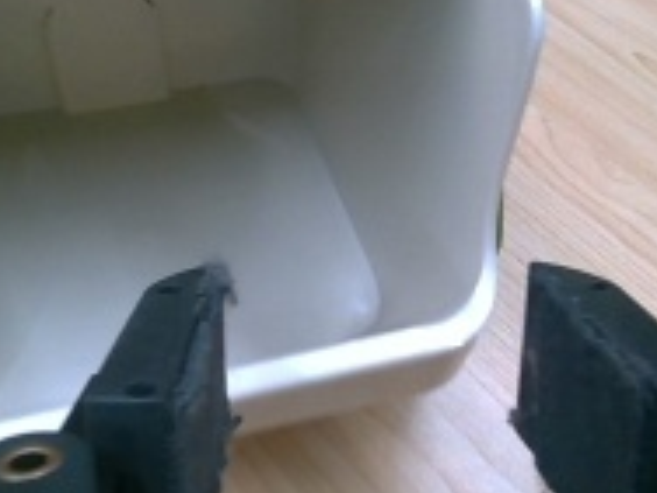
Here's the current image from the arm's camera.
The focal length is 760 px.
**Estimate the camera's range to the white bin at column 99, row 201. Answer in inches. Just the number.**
9.4

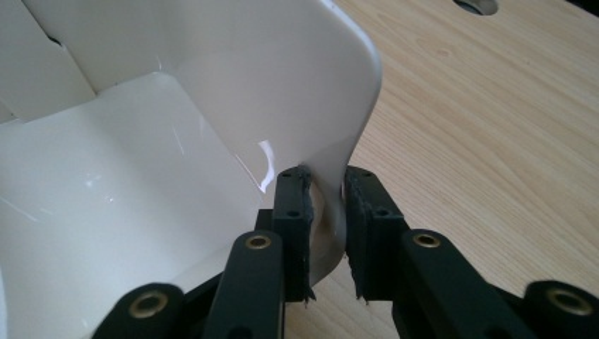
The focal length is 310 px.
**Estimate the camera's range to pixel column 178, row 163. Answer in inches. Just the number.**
6.9

